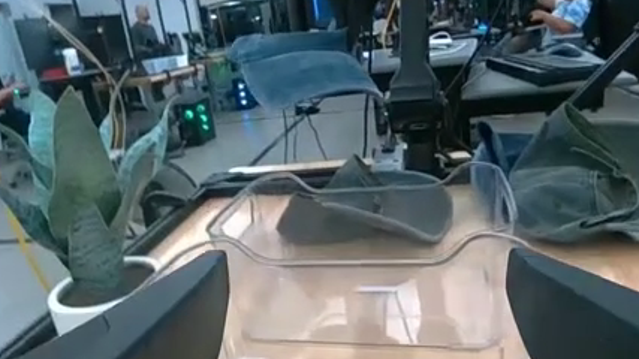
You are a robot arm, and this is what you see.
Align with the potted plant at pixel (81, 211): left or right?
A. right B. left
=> B. left
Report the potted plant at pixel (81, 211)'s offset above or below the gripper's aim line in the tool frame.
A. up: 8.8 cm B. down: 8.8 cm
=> B. down: 8.8 cm
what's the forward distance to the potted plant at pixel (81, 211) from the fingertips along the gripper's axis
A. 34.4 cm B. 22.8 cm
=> B. 22.8 cm
